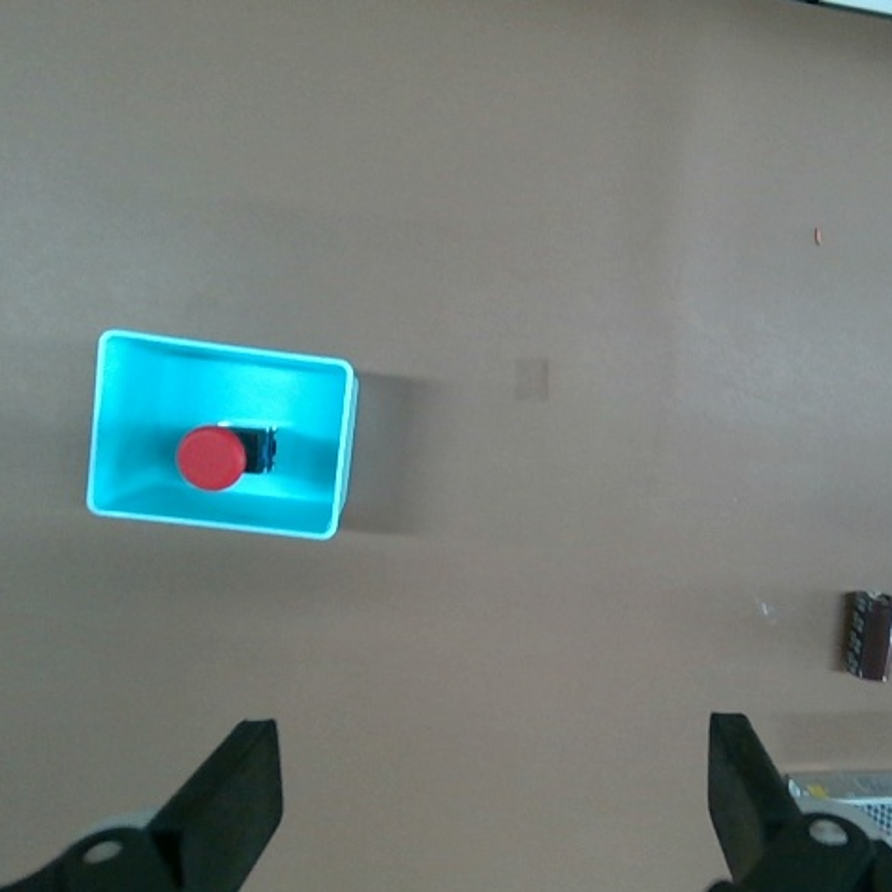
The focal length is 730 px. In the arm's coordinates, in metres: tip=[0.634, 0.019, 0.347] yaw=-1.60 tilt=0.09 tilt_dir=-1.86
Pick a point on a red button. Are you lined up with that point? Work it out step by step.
Red button: at (211, 459)
Where the gripper would land: (486, 491)
Error right in the picture ≈ -0.158 m
Error up in the picture ≈ 0.037 m
Picture right, in the arm's axes = (cos(yaw), sin(yaw)) = (cos(-1.60), sin(-1.60)) = (-0.029, -1.000)
Picture up, in the arm's axes = (-sin(yaw), cos(yaw)) = (1.000, -0.029)
Move = error right × picture right + error up × picture up = -0.158 × (-0.029, -1.000) + 0.037 × (1.000, -0.029) = (0.042, 0.157) m
Target = tip + move = (0.634, 0.019) + (0.042, 0.157) = (0.676, 0.176) m
Length of the move = √(0.042² + 0.157²) = 0.163 m
Lined up (within 0.02 m)? 0.163 ≥ 0.02, so no
